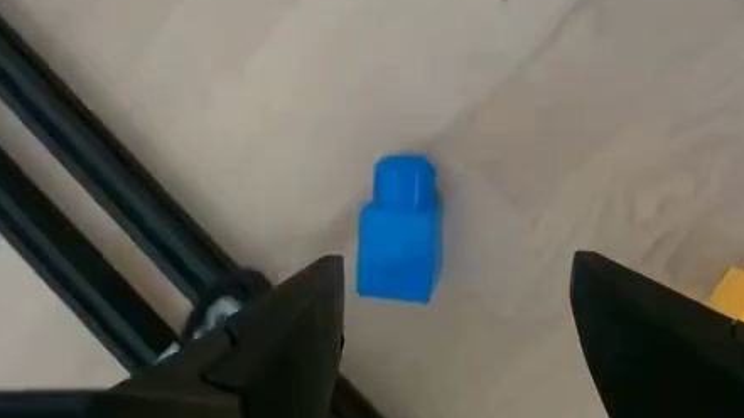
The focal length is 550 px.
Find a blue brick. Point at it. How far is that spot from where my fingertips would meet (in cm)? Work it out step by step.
Where the fingertips would meet: at (454, 271), depth: about 11.0 cm
Blue brick: at (400, 231), depth: about 22.6 cm
Forward = object depth - fingertip depth = 22.6 - 11.0 = 11.6 cm
Right of the fingertips: about -1.2 cm
Down from the fingertips: about 0.4 cm
Straight-line distance = sqrt(forward^2 + right^2 + down^2) = sqrt(11.6^2 + (-1.2)^2 + 0.4^2) = 11.7 cm
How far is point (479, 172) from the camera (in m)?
0.242
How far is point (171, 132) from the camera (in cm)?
27.4
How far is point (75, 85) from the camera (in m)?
0.282
